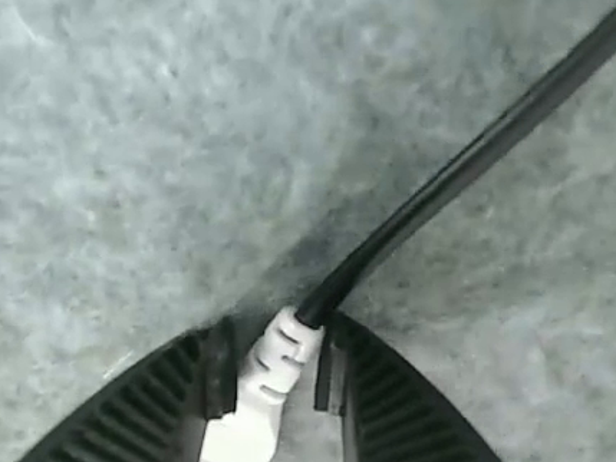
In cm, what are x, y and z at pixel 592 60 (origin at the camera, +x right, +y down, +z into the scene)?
(4.5, -2.7, 10.6)

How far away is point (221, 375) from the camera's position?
11.5cm

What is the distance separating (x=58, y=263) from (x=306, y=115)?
0.181 ft

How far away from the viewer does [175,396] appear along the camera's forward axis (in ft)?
0.344

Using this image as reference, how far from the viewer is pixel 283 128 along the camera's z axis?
0.363 ft

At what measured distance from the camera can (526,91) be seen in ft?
0.356

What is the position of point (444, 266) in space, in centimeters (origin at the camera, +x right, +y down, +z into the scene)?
(2.5, 0.7, 12.3)

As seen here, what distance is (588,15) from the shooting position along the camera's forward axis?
103 mm

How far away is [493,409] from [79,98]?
10.2 centimetres

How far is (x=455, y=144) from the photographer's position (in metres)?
0.112

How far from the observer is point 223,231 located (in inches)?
4.70

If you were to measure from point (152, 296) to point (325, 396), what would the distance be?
38 mm

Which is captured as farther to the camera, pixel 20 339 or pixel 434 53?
pixel 20 339

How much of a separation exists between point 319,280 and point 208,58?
0.151ft

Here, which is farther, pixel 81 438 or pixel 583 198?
pixel 583 198

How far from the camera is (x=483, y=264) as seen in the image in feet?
0.403

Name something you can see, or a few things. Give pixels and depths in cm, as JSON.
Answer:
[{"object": "white two-prong plug", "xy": [256, 413], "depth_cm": 12.7}]

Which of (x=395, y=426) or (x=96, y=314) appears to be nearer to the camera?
(x=395, y=426)
